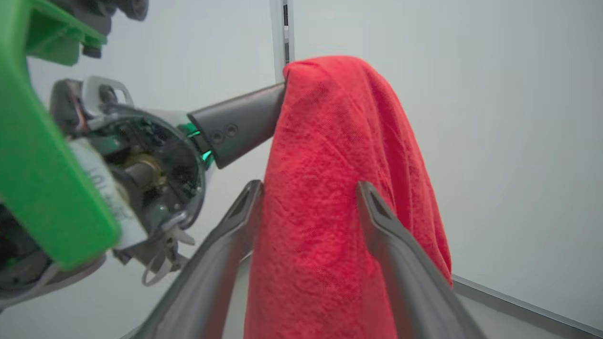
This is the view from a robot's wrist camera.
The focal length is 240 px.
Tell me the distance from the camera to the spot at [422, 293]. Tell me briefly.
Close to 6.1 cm.
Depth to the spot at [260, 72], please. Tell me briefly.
Its depth is about 67.2 cm.
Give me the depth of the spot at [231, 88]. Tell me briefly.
Roughly 61.6 cm from the viewpoint.
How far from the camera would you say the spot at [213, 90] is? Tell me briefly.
About 58.6 cm from the camera.
